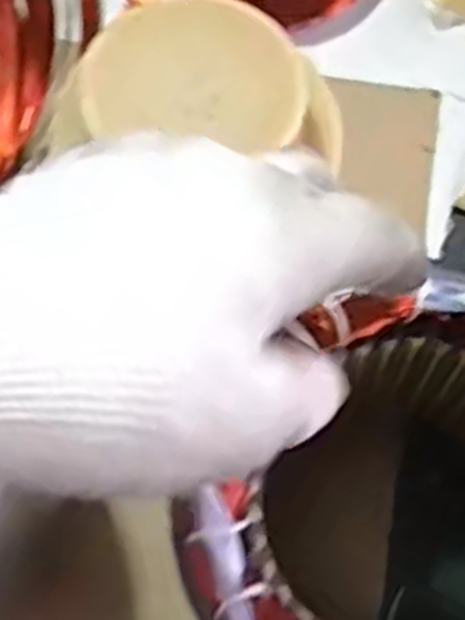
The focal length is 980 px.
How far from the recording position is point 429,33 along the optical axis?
1.704 ft

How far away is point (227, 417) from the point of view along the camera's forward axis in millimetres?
179

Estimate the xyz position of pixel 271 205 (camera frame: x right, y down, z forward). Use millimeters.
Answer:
(8, -20, 189)

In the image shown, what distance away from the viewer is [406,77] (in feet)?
1.68

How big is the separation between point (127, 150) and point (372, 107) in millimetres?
334

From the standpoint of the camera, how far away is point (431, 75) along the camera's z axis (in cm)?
51.0

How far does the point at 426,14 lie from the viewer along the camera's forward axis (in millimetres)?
523

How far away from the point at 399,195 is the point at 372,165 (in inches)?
0.85

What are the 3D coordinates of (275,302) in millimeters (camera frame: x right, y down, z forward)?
(8, -1, 184)

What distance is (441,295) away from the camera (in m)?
0.30

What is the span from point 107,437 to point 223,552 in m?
0.14

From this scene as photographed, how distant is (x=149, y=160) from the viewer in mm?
202

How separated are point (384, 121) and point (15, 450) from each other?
15.61 inches

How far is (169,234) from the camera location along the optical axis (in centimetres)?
18.7

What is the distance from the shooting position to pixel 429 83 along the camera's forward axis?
1.669ft

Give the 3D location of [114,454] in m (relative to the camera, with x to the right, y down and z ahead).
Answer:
(-0.020, 0.024, 0.166)
